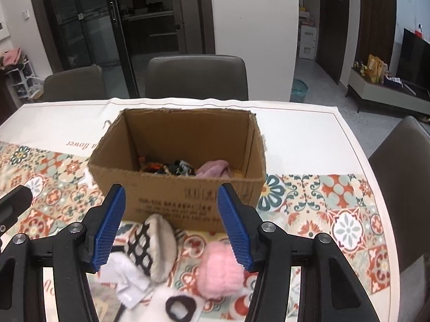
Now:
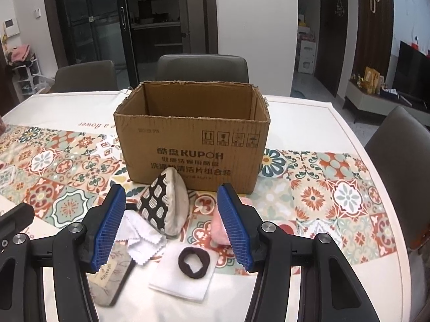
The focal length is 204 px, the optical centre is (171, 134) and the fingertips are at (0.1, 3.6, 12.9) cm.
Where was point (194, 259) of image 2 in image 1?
[180, 306]
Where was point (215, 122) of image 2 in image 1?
[199, 182]
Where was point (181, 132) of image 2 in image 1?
[161, 188]
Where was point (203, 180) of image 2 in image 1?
[191, 223]
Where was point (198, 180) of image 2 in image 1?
[186, 223]
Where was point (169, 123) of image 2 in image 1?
[147, 179]
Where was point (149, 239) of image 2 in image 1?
[137, 284]
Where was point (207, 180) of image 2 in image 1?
[195, 224]
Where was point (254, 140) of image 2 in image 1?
[245, 196]
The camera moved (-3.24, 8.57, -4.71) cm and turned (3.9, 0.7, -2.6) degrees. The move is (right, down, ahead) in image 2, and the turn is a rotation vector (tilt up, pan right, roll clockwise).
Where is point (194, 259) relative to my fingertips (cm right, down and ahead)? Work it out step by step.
Match in image 1: (180, 306)
Lens distortion: too large to triangulate
Depth by eye ~ 24.2 cm
Right of the camera ~ 3.2 cm
Down from the camera ~ 17.2 cm
From the fingertips = (right, down, depth) - fingertips = (3.2, 17.2, 24.2) - (0.1, 3.6, 12.9) = (3.1, 13.6, 11.3) cm
Would the fingertips close on that exact spot? no
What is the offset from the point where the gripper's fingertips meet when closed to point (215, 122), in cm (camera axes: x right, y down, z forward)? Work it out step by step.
Match in image 1: (199, 182)
Lens distortion: small
Corrected for the turn = (199, 182) rotated by (-3.9, -0.7, 2.6) degrees = (194, 198)
Parallax in y = 198 - 122 = 76 px
Pixels from centre = 198 - 134 = 64 px
Depth = (focal length * move down - pixels from centre * move ahead) / parallax = (204 * 8.57 - 64 * (-4.71)) / 76 = (1748.28 - (-301.44)) / 76 = 2049.72 / 76 = 27.0 cm
Right of the camera ~ 6.0 cm
Down from the camera ~ -1.6 cm
From the fingertips = (right, down, depth) - fingertips = (6.0, -1.6, 27.0) - (0.1, 3.6, 12.9) = (5.9, -5.2, 14.1) cm
Would the fingertips close on that exact spot? no
